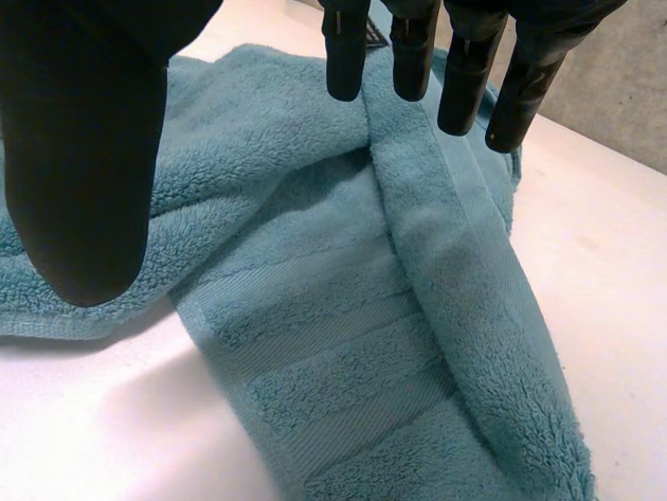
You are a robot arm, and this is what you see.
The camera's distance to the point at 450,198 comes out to 0.200 m.
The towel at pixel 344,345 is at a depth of 0.169 m.
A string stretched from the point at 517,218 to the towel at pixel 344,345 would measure 0.220 m.
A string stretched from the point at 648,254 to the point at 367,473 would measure 0.315 m.
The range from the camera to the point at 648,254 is 0.329 m.
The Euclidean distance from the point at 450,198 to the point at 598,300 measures 0.140 m.
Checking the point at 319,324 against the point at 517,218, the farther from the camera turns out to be the point at 517,218.
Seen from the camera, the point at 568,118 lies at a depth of 0.606 m.
